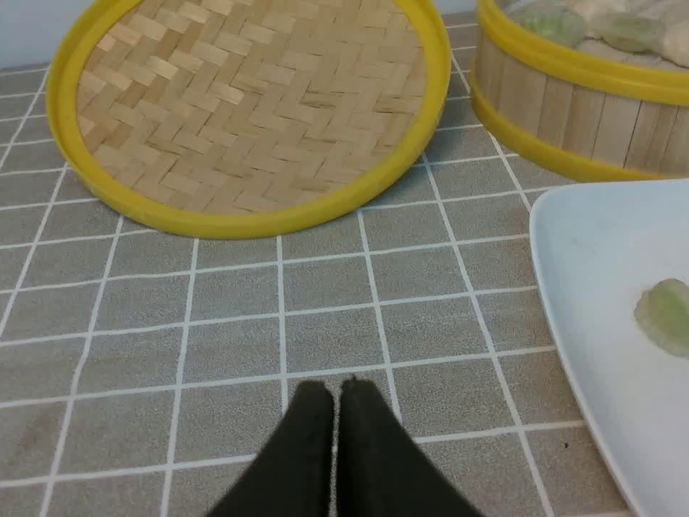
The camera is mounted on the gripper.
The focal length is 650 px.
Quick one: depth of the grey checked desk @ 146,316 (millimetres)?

Depth: 323mm.

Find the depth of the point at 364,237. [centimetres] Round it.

Looks like 36cm.

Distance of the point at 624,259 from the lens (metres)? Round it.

Close to 0.33m.

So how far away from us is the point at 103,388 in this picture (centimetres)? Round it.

It's roughly 29cm from the lens.

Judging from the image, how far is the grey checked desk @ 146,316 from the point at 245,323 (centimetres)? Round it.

Close to 5cm.

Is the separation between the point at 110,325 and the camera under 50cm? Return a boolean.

True

